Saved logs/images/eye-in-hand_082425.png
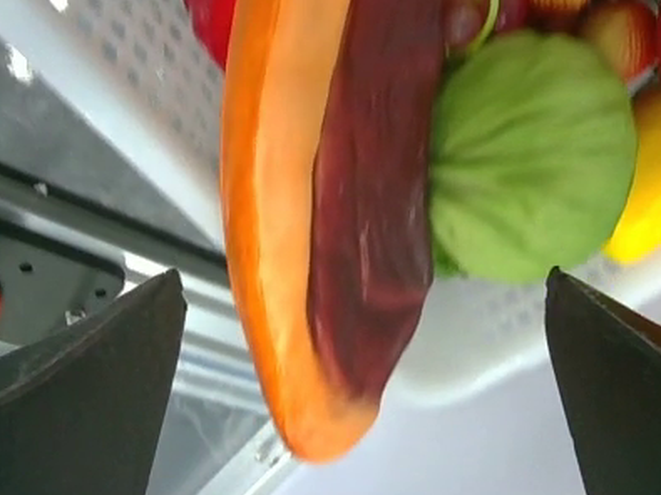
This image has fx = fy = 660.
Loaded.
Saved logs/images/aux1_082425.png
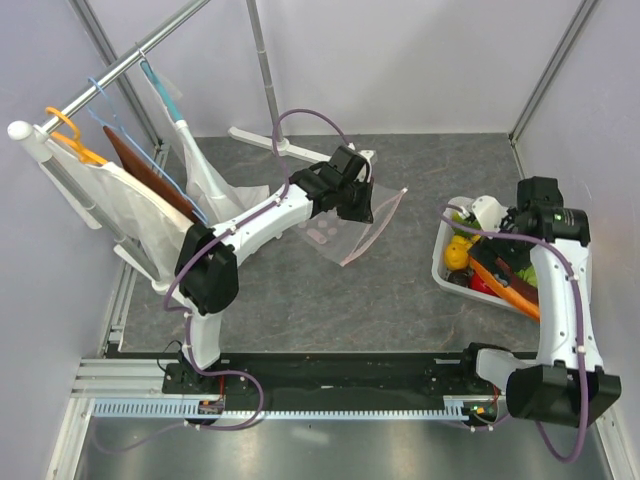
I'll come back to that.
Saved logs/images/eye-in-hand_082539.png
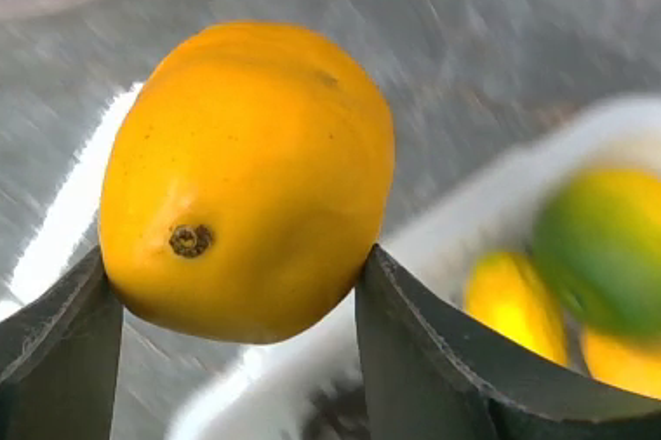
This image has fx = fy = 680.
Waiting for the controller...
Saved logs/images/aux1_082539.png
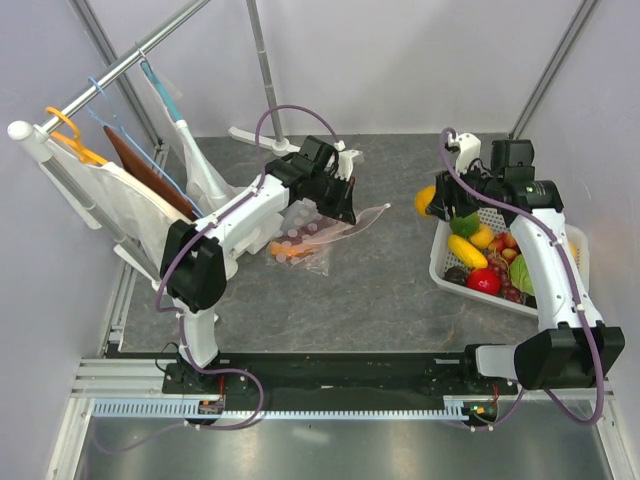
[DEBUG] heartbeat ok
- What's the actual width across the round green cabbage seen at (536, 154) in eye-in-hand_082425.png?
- Approximately 73mm
